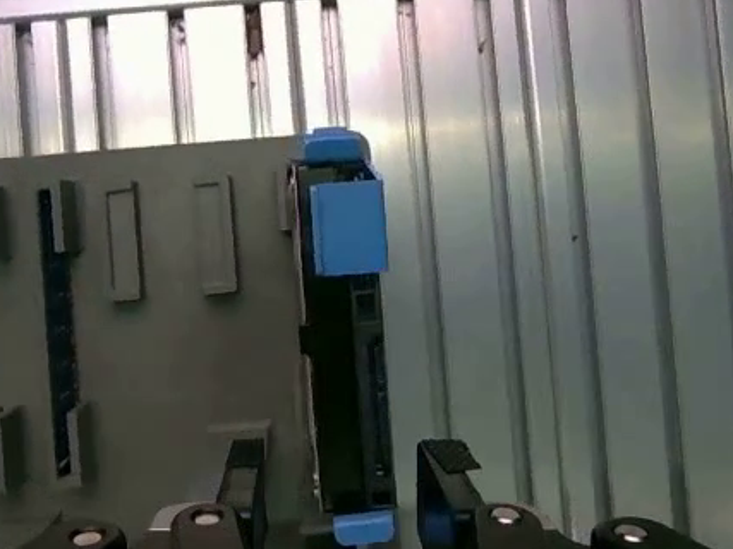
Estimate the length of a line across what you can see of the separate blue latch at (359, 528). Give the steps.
Physical span: about 1.6 cm
Edges: (333, 532), (393, 525)
Apparent span = sqrt((393 - 333)^2 + (532 - 525)^2) = 60 px
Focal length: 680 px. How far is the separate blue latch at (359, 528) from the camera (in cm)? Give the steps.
Distance from the camera = focal length * physical span / apparent span = 680 * 1.6 / 60 = 18.1 cm
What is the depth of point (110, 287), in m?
0.330
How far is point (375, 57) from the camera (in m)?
0.354
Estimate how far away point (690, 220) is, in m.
0.354
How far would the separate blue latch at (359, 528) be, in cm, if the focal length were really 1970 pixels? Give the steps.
Distance from the camera = focal length * physical span / apparent span = 1970 * 1.6 / 60 = 52.5 cm
